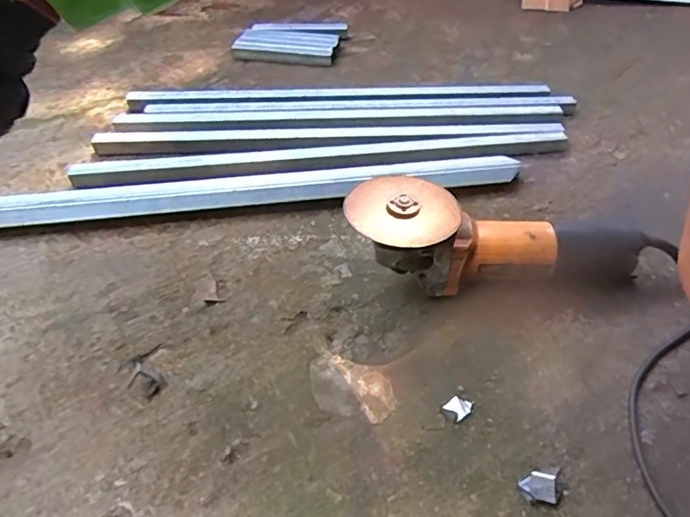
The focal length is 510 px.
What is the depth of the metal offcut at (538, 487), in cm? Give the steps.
Opposite edges: (517, 486), (557, 486)
Physical size: about 2.8 cm
Size in the image = 557 - 517 = 40 px
Distance = focal length * physical size / size in the image = 510 * 2.8 / 40 = 35.7 cm
